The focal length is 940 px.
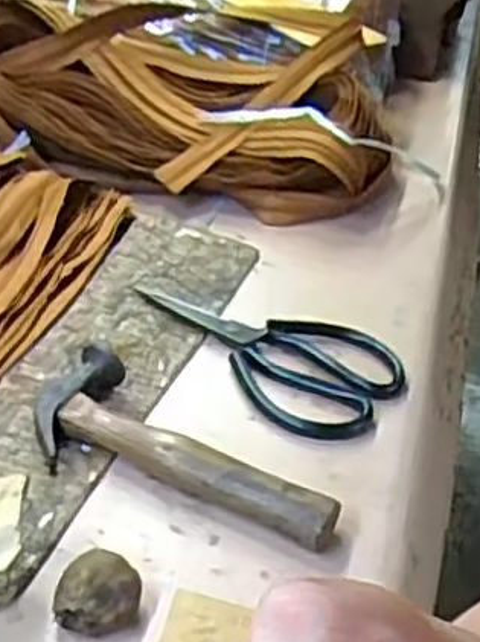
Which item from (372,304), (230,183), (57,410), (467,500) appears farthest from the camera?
(467,500)

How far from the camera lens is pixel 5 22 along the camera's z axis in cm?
85.8

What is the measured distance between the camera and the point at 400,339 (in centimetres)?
69.1

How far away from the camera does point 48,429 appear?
56.6 cm

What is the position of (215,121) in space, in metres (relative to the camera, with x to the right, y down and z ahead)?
(-0.022, -0.177, 0.860)

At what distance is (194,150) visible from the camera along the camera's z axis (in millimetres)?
832

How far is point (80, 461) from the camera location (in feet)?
1.874

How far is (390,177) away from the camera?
0.908 meters

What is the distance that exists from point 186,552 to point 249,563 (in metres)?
0.036

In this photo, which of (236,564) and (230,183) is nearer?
(236,564)

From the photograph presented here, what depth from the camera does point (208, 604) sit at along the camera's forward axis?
50.0cm

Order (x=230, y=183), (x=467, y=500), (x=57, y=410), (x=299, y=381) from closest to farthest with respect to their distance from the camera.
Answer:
(x=57, y=410)
(x=299, y=381)
(x=230, y=183)
(x=467, y=500)

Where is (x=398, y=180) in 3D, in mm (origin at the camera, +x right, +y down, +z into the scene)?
(149, -131, 911)

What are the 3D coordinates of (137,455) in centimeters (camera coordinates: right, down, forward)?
(-6.1, 8.1, 56.1)

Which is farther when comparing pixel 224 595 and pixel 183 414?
pixel 183 414

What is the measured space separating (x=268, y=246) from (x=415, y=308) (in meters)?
0.137

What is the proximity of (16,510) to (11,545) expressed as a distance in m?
0.018

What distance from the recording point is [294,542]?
53.4 cm

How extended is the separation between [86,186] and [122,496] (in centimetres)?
31.0

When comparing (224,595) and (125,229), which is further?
(125,229)

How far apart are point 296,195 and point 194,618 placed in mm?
421

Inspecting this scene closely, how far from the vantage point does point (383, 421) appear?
0.613 m

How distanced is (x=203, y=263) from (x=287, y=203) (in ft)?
0.349
